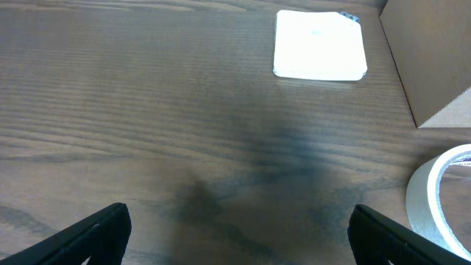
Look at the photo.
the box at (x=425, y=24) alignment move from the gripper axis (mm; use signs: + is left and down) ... -145, -67
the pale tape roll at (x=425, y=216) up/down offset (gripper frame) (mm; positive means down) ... 36
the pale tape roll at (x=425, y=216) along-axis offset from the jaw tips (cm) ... 3.6
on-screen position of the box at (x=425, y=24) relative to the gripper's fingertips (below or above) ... above
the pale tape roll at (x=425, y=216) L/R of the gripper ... right
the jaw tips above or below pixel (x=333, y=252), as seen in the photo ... above
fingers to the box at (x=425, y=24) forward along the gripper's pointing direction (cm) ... 13.0
